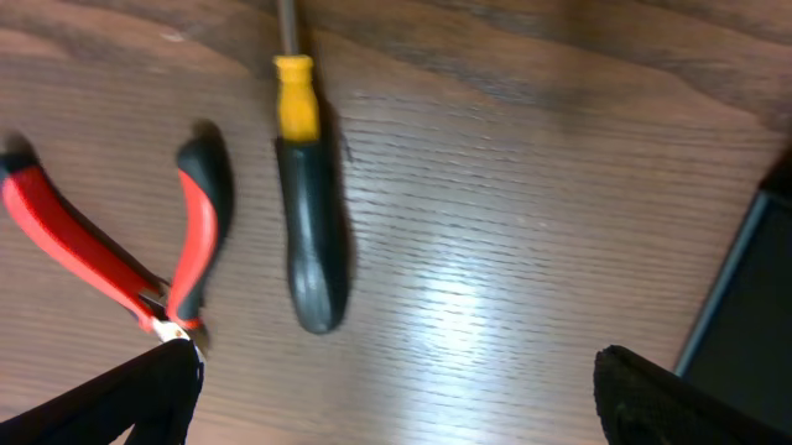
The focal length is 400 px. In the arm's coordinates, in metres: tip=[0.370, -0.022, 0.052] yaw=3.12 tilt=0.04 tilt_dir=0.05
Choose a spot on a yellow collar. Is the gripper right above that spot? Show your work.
Yellow collar: at (298, 101)
Spot straight below the gripper: (403, 235)
Error right in the picture ≈ -0.032 m
Error up in the picture ≈ 0.051 m
Picture right, in the arm's axes = (cos(yaw), sin(yaw)) = (cos(3.12), sin(3.12)) = (-1.000, 0.022)
Picture up, in the arm's axes = (-sin(yaw), cos(yaw)) = (-0.022, -1.000)
Move = error right × picture right + error up × picture up = -0.032 × (-1.000, 0.022) + 0.051 × (-0.022, -1.000) = (0.031, -0.052) m
Target = tip + move = (0.370, -0.022) + (0.031, -0.052) = (0.401, -0.074) m
Distance to move = √(0.031² + (-0.052)²) = 0.061 m
Lined up (within 0.02 m)? 0.061 ≥ 0.02, so no
